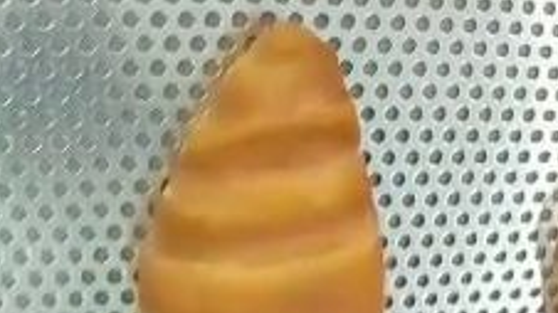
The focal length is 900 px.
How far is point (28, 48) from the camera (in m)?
0.248
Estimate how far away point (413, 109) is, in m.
0.273
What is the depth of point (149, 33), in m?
0.250
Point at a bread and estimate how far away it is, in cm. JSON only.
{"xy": [260, 267], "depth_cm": 23.0}
